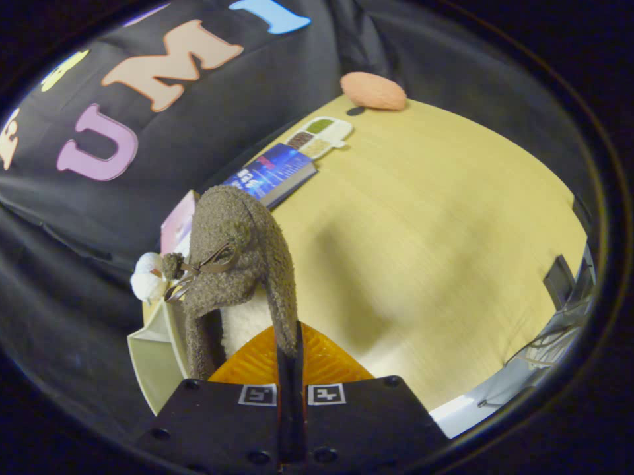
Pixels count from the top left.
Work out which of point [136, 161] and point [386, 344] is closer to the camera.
point [386, 344]
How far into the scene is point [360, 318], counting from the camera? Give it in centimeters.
26.2 cm
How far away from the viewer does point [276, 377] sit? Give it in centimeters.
7.8 cm
